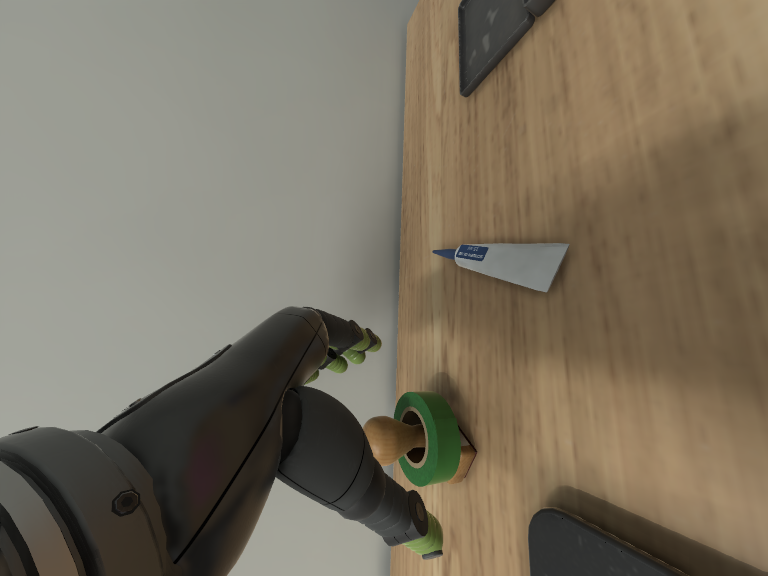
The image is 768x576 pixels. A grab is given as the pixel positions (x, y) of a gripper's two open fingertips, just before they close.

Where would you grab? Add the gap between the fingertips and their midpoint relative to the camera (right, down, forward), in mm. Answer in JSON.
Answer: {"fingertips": [[497, 294], [516, 227]], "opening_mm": 47, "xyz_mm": [83, -18, 186]}

